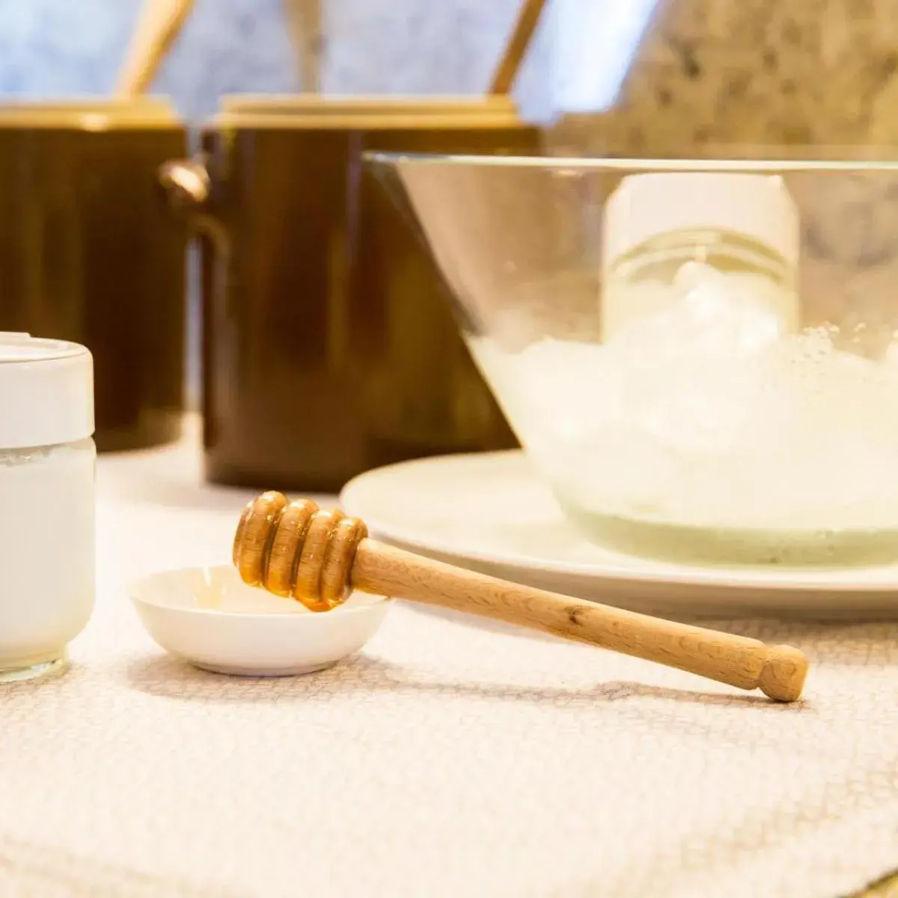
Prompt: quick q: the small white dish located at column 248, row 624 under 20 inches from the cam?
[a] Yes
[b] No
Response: b

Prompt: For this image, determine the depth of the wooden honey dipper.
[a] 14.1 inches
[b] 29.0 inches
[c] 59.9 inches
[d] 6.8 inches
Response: b

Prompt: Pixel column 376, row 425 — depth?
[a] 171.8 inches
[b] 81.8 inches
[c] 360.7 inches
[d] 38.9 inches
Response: d

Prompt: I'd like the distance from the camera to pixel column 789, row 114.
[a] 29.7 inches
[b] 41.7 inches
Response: b

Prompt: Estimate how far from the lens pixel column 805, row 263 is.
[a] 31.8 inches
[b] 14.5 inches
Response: a

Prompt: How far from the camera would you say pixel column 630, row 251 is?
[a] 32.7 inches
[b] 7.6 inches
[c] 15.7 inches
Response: a

